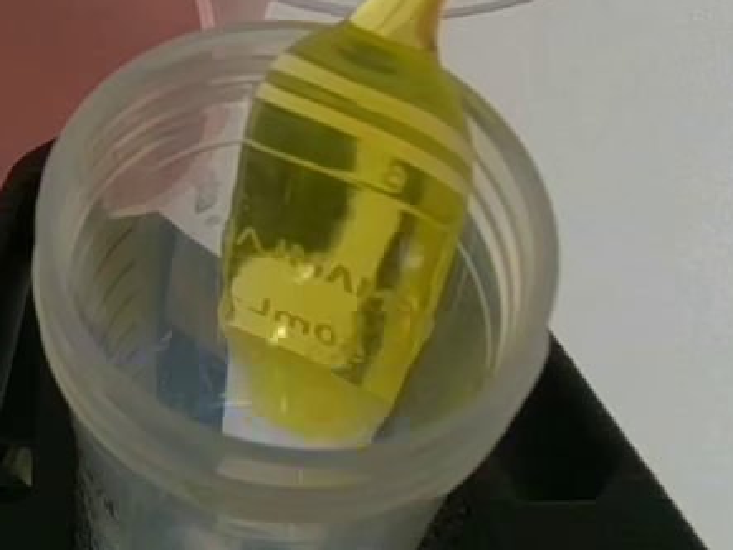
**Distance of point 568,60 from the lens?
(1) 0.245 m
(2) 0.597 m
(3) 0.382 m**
(1) 0.245 m

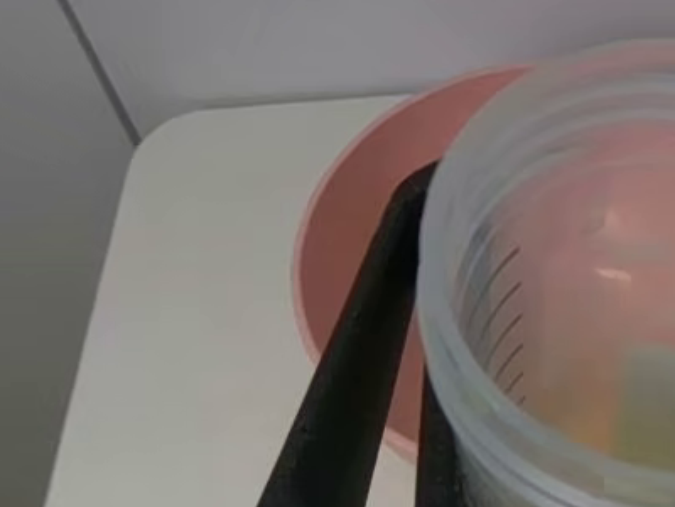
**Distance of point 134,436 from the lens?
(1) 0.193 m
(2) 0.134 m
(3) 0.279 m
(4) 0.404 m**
(4) 0.404 m

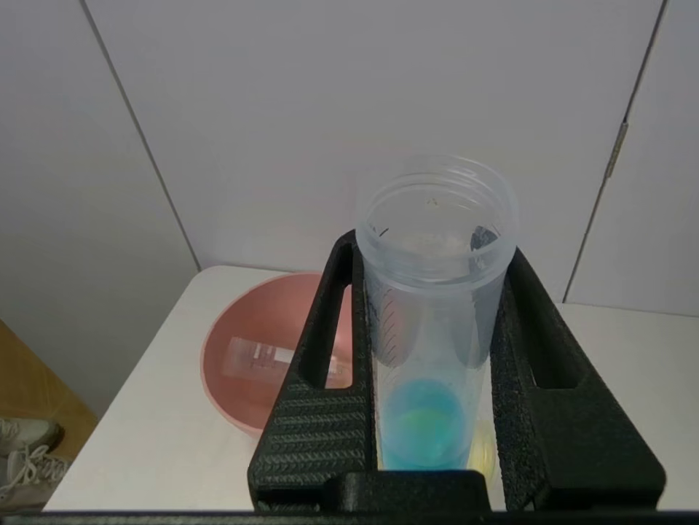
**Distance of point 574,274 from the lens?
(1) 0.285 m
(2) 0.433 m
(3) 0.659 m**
(2) 0.433 m

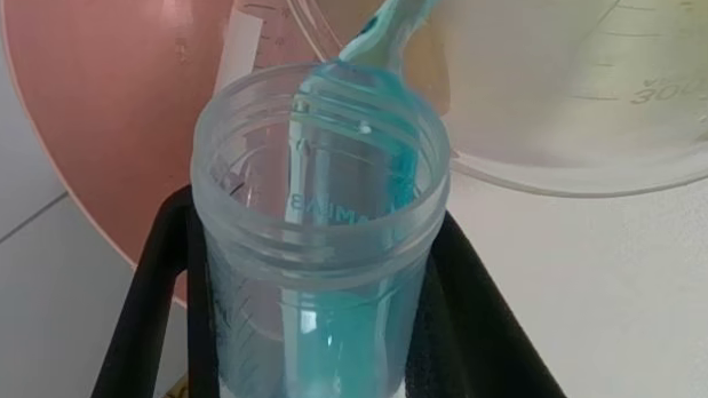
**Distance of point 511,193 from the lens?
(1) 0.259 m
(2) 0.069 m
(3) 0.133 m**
(1) 0.259 m

